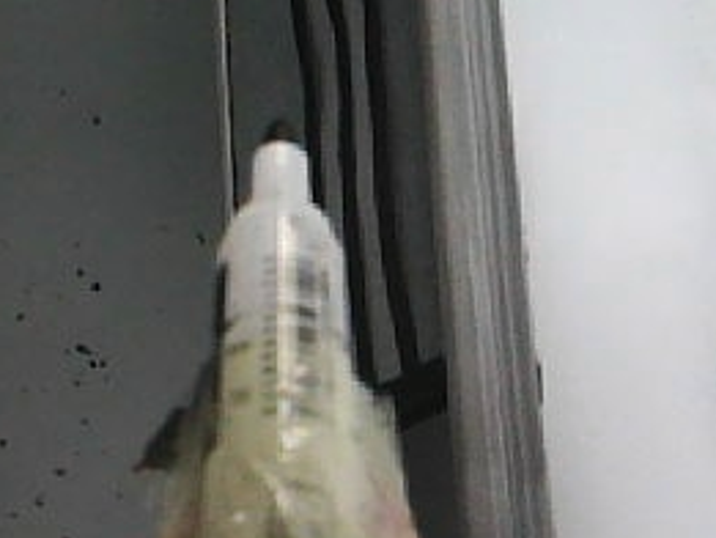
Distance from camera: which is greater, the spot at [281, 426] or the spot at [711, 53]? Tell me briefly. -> My answer is the spot at [711, 53].
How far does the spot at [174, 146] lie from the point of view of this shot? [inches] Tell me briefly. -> Looks like 45.4 inches.
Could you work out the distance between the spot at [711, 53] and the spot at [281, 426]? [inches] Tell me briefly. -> It's about 7.0 inches.
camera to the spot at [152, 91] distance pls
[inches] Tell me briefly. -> Roughly 45.7 inches from the viewpoint.
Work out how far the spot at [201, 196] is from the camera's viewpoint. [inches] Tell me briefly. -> Approximately 45.1 inches.
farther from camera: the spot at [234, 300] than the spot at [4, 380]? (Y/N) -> N
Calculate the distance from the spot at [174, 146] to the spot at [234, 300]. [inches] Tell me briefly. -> The distance is about 40.5 inches.
